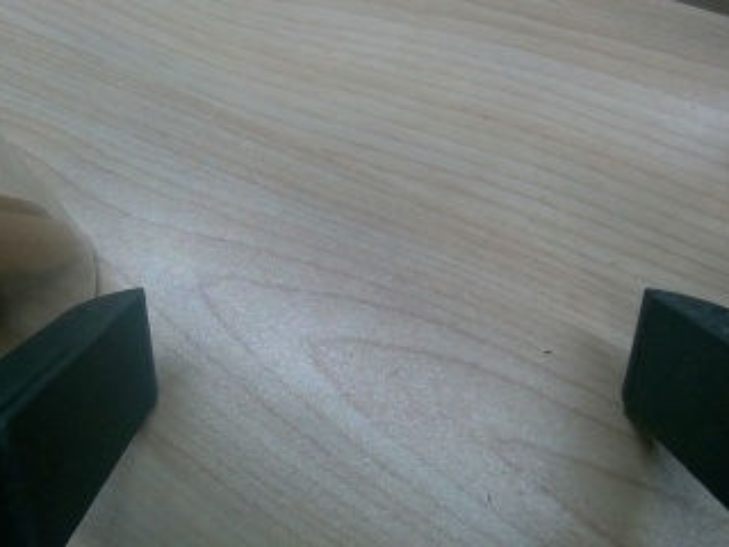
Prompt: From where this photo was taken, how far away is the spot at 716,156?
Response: 12.6cm

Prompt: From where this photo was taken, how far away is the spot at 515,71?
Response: 13.9cm

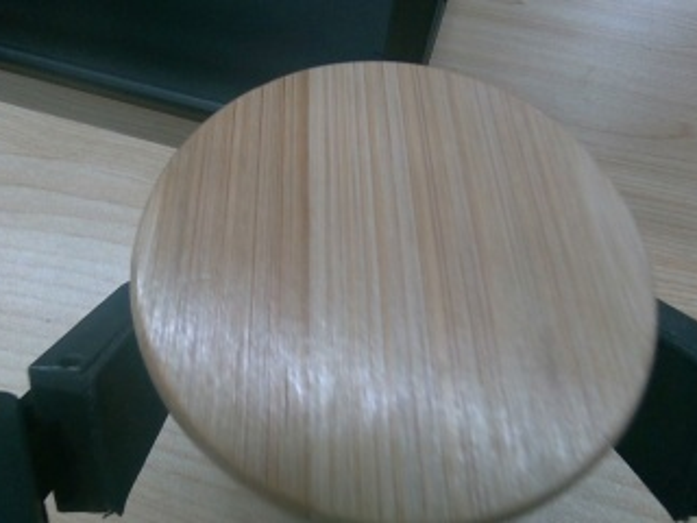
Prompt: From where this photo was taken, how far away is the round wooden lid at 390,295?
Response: 5.8cm

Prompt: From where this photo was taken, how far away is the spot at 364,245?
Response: 6.1cm

